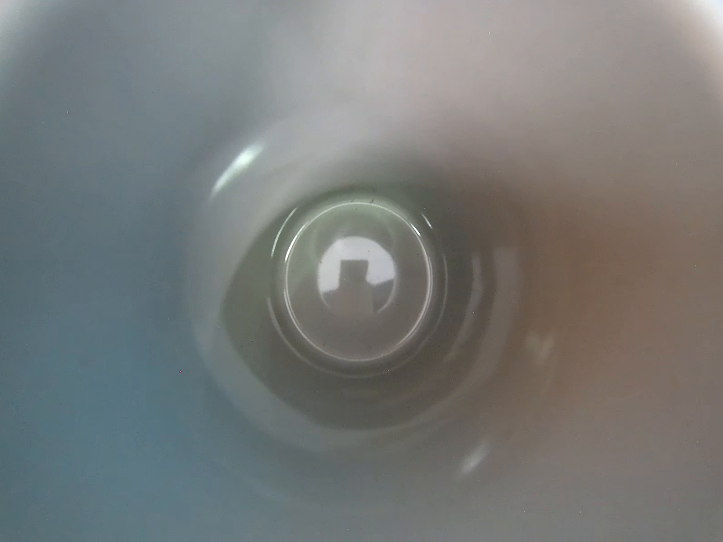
(1) Estimate depth: the surface at (396, 509). Reply in plain English.
Solution: The z-distance from the camera to the surface at (396, 509) is 6.3 cm.
(2) which is nearer, the surface at (365, 501) or the surface at (30, 106)
Reply in plain English.
Solution: In the depth comparison of the surface at (365, 501) and the surface at (30, 106), the closer one is the surface at (30, 106).
(3) The surface at (23, 36) vs the surface at (364, 464): is the first one nearer the camera? (yes/no)
Solution: yes
(4) camera to the surface at (386, 507) distance pls
Reply in plain English.
Solution: The range from the camera to the surface at (386, 507) is 6.3 cm.
(5) Tell me the distance from the camera to the surface at (368, 470). Reply in plain English.
Solution: From the viewpoint of this photo, the surface at (368, 470) is 6.9 cm away.
(6) Could you tell me how far apart the surface at (30, 106) and the surface at (396, 509) really are? Reply in plain English.
Solution: The real-world distance between the surface at (30, 106) and the surface at (396, 509) is approximately 9.0 cm.
(7) Distance of the surface at (386, 507) relative to the surface at (365, 501)? Reply in plain English.
Solution: The distance of the surface at (365, 501) from the surface at (386, 507) is about 2.4 cm.
